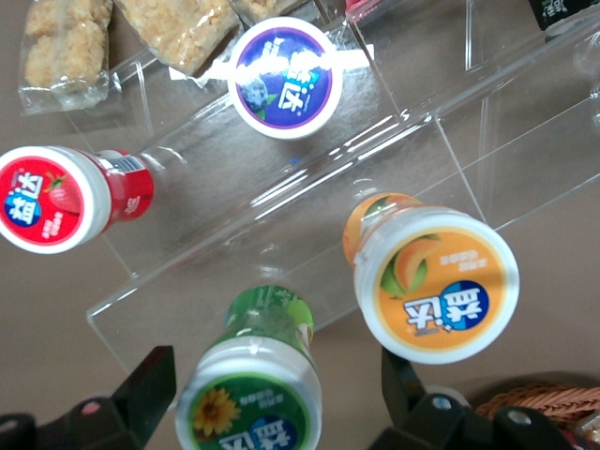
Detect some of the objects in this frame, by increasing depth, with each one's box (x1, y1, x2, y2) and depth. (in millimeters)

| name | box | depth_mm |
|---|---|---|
| clear acrylic stand | [69, 0, 600, 384] | 198 |
| clear acrylic stand | [465, 0, 544, 70] | 318 |
| brown wicker basket | [476, 383, 600, 427] | 325 |

